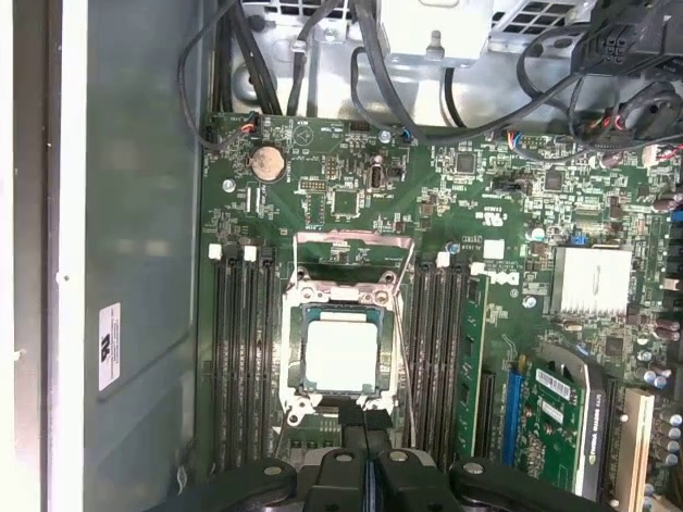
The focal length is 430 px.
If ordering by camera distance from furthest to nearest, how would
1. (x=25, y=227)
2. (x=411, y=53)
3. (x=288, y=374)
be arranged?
(x=288, y=374) > (x=411, y=53) > (x=25, y=227)

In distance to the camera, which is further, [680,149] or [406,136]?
[680,149]

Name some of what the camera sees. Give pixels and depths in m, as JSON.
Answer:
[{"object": "cpu", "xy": [340, 354], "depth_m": 0.269}]

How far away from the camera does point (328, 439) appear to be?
0.919 feet

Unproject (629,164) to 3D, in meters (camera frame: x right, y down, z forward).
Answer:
(0.187, -0.059, 0.278)

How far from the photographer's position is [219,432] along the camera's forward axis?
276 mm

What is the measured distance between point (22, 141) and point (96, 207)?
1.12 inches

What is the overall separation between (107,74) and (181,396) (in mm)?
186

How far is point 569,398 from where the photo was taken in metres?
0.22

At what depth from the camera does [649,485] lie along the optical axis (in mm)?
293

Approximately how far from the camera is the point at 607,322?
0.933 ft

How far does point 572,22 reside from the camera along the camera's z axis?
254 millimetres

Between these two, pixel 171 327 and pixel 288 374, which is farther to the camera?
pixel 288 374

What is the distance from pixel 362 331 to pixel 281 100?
0.16 m

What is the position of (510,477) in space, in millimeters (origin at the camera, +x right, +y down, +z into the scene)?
(41, 53, 102)

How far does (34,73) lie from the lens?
11.6cm

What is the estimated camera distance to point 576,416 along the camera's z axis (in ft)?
0.70

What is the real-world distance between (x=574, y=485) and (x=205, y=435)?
0.22 metres
